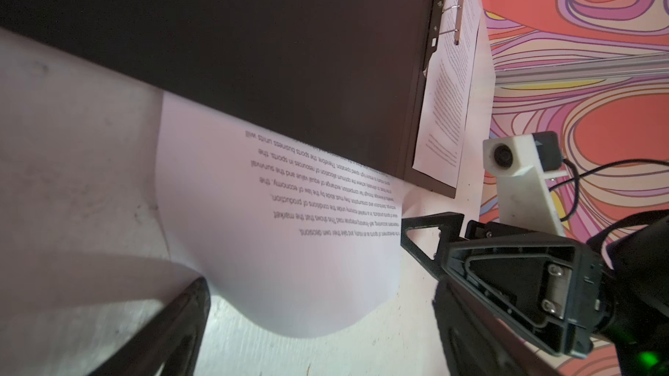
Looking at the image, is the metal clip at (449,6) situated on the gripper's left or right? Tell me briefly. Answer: Right for the metal clip at (449,6).
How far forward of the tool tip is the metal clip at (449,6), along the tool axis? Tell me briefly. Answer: Close to 0.233m.
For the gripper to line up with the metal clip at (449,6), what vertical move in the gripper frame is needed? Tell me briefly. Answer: Move 0.101m up.
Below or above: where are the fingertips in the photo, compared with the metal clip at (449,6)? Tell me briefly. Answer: The fingertips appear below the metal clip at (449,6) in the photo.
